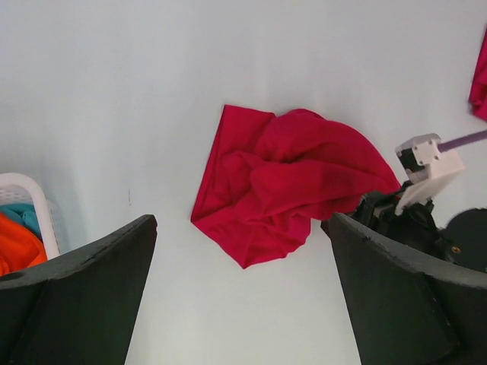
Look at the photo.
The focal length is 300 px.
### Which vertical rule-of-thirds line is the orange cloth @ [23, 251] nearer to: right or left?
left

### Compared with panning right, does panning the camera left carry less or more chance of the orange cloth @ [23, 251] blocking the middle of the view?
more

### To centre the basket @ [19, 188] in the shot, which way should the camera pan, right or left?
left

